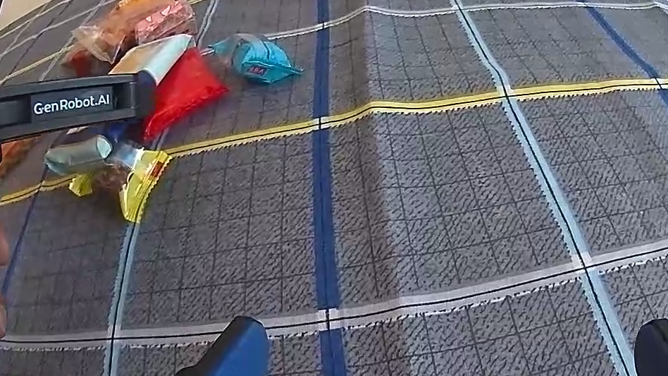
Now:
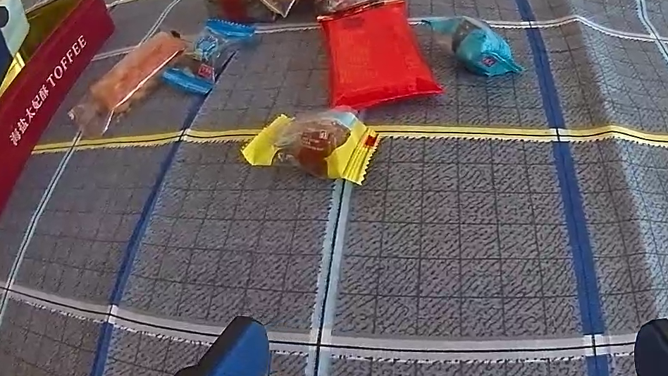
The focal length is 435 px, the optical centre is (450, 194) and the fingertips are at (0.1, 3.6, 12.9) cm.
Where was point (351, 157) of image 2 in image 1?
[142, 180]
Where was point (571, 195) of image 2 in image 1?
[322, 178]
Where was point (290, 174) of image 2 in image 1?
[105, 203]
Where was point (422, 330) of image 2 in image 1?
[181, 318]
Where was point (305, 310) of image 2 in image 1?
[105, 312]
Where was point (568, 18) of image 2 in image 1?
[357, 11]
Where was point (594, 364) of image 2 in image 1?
[327, 338]
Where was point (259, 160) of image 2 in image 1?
[83, 194]
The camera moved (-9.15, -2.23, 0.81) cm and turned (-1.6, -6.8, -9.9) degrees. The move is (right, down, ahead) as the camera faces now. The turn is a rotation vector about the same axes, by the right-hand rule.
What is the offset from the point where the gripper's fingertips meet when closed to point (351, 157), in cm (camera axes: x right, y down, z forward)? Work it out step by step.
Match in image 1: (142, 180)
Lens distortion: too large to triangulate
Depth ≈ 19.2 cm
Right of the camera = (x − centre x) × depth ÷ focal length = (351 − 450) × 19.2 ÷ 435 = -4.4 cm
Down from the camera = (y − centre y) × depth ÷ focal length = (157 − 194) × 19.2 ÷ 435 = -1.6 cm
From the fingertips = (right, down, depth) − fingertips = (-4.4, -1.6, 19.2) − (0.1, 3.6, 12.9) = (-4.5, -5.2, 6.3) cm
If I closed now, would that point be between the fingertips? no
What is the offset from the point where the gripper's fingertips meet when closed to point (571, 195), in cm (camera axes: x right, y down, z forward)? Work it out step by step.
Match in image 1: (322, 178)
Lens distortion: small
With the camera's turn undone = (322, 178) rotated by (1.6, 6.8, 9.9) degrees = (382, 150)
Disparity in x = 382 − 571 = -189 px
Pixels from centre = 382 − 450 = -68 px
Depth = (focal length × move right − pixels from centre × move ahead) ÷ disparity = (435 × (-9.15) − (-68) × 0.81) ÷ (-189) = (-3980.25 − (-55.08)) ÷ (-189) = -3925.17 ÷ (-189) = 20.8 cm
Right of the camera ≈ 5.9 cm
Down from the camera ≈ 0.1 cm
From the fingertips = (right, down, depth) − fingertips = (5.9, 0.1, 20.8) − (0.1, 3.6, 12.9) = (5.8, -3.5, 7.9) cm
If I closed now, would that point be between the fingertips? no
